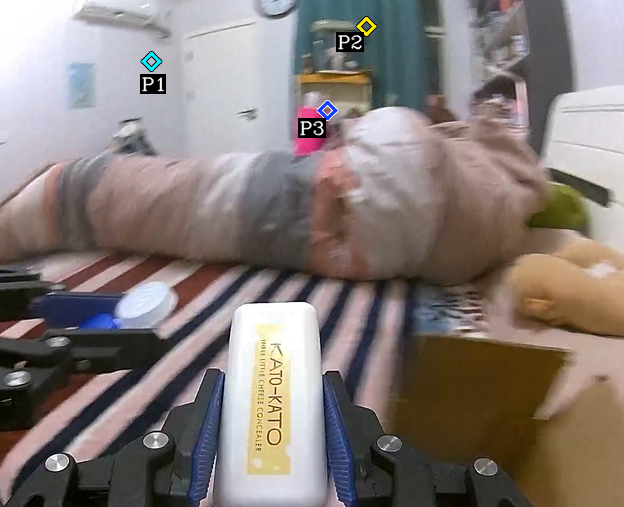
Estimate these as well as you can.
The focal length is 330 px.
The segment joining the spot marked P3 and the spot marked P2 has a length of 92 cm.
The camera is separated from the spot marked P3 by 273 cm.
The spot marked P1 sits 268 cm from the camera.
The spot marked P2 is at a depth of 243 cm.
